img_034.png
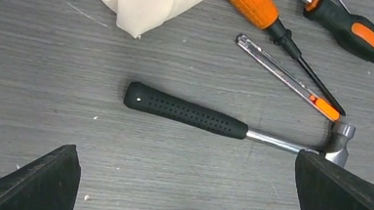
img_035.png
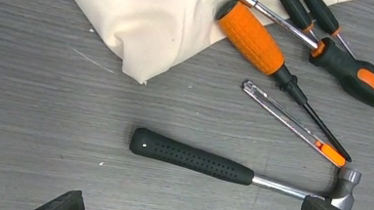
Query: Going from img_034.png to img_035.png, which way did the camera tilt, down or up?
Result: up
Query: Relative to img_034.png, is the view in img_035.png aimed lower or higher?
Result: higher
